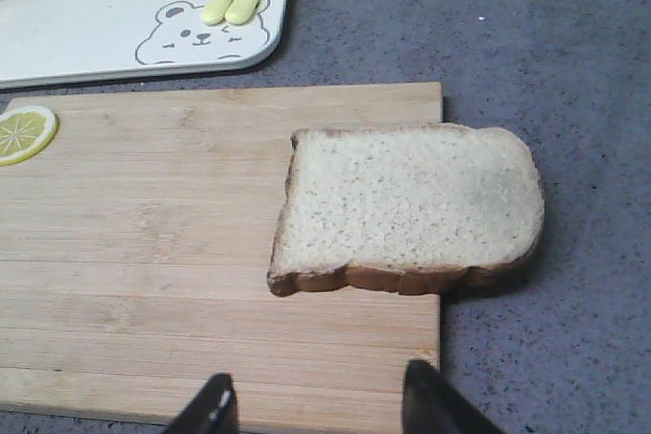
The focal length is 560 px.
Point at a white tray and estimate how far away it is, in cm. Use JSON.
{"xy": [13, 41], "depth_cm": 49.6}
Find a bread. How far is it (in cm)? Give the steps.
Pixel: (424, 207)
Endpoints: (281, 211), (543, 207)
Apparent size = sqrt((543 - 281)^2 + (211 - 207)^2) = 262 px
Physical size ≈ 13.4 cm
Distance = focal length * physical size / apparent size = 560 * 13.4 / 262 = 28.6 cm
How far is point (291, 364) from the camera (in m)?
0.269
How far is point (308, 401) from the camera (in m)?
0.257
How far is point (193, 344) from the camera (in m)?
0.284
